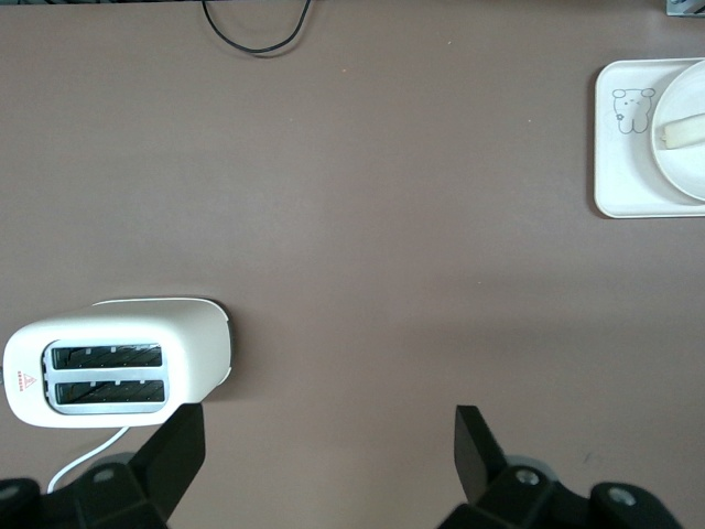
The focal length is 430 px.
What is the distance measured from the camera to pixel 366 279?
62.8 cm

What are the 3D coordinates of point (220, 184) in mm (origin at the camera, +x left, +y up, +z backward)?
(197, 123, -621)

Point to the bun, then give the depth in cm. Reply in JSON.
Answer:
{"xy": [679, 130], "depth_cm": 60.3}

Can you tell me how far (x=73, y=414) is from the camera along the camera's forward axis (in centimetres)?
49.3

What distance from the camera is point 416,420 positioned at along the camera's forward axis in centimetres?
64.0

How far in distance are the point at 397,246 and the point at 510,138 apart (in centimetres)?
22.5

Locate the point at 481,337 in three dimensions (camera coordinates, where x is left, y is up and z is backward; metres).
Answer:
(-0.186, -0.101, -0.631)

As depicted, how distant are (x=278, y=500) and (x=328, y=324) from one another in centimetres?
28.6

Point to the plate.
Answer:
(690,173)

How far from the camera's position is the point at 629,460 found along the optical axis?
2.099ft

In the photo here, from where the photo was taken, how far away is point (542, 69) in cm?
60.6

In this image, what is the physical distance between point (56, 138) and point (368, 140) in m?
0.456

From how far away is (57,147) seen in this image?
0.620m

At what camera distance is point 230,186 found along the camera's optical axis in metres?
0.621

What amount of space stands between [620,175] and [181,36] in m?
0.664

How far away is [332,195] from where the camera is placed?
0.621 meters
